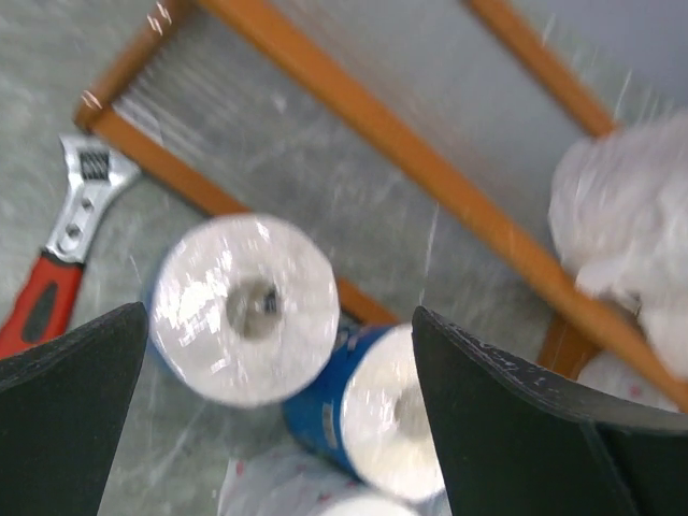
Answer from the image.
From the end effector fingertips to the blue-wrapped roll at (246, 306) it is 11.2 cm.
